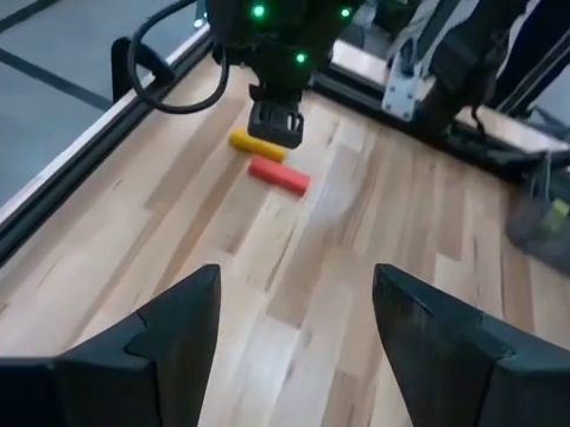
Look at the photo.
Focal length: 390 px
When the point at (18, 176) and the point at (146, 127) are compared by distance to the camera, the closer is the point at (146, 127).
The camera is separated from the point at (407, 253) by 47.2 cm.
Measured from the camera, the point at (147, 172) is 43.1 cm away.
